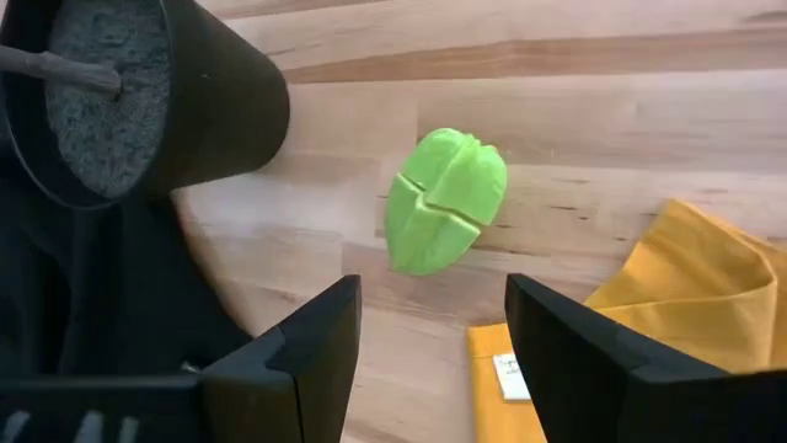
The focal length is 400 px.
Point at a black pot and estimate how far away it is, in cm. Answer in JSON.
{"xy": [228, 112], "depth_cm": 19.2}
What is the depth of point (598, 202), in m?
0.195
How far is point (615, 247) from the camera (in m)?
0.194
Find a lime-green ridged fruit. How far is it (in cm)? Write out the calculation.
Pixel: (446, 192)
Edges: (407, 272), (474, 138)
Span in the image = √((474 - 407)² + (272 - 138)²) = 150 px
True span ≈ 7.4 cm
Distance = focal length · true span / span in the image = 400 · 7.4 / 150 = 19.7 cm
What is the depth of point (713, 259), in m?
0.168
